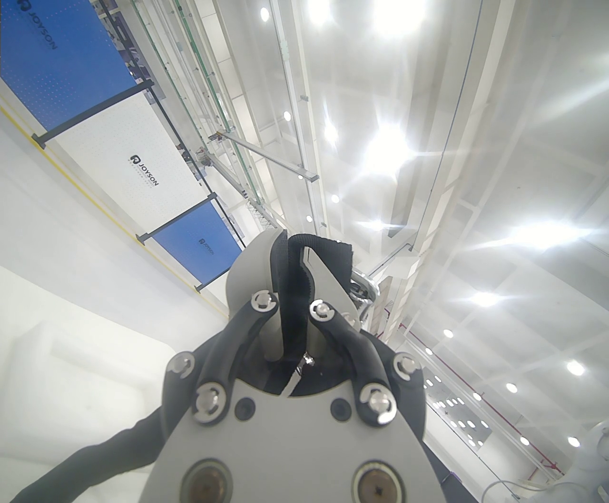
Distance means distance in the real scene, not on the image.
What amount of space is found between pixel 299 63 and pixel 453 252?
4.701 m

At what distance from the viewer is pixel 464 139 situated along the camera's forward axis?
3.117 meters

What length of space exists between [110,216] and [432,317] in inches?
298.17

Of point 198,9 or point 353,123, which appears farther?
point 198,9

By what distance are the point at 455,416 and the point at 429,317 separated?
11.100 ft

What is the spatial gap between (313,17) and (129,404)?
16.567 ft

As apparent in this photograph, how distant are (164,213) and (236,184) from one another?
13.744 ft

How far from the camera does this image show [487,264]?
165.00 inches

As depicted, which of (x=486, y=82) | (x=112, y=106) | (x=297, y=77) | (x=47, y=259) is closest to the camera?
(x=47, y=259)

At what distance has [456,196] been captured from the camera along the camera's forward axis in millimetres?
4004

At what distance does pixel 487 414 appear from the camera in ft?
20.735

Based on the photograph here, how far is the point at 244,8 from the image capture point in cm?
403.7

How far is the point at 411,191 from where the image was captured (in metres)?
4.416

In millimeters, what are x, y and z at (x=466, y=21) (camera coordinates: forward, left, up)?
(2377, -2031, 2732)

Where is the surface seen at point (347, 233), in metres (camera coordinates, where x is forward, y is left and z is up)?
(6.197, -1.412, 0.501)

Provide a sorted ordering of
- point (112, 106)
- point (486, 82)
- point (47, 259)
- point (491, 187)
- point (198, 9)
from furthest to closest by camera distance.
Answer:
point (198, 9)
point (491, 187)
point (486, 82)
point (112, 106)
point (47, 259)

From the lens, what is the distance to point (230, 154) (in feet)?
23.494

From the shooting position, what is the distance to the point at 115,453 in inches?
2.41

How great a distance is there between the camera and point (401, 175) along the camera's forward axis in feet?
13.764

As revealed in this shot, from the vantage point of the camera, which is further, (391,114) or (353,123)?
(353,123)

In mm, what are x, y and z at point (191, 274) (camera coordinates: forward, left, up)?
(3618, 1660, -362)

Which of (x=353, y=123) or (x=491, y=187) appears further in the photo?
(x=353, y=123)

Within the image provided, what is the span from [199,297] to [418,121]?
14.983ft
